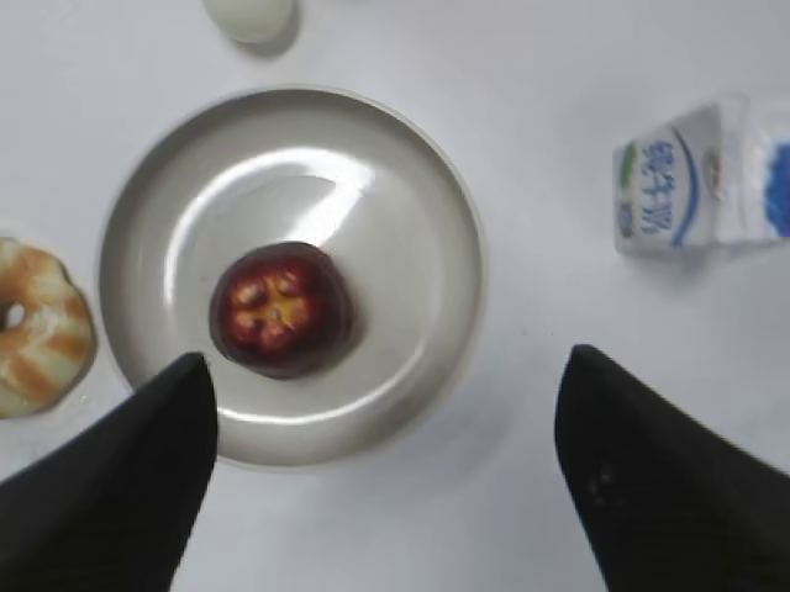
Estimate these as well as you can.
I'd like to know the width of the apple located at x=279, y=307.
6.7 cm or so.

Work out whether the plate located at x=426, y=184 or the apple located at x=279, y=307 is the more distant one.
The farther one is the plate.

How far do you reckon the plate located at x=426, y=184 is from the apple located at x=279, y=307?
That's roughly 10.6 cm.

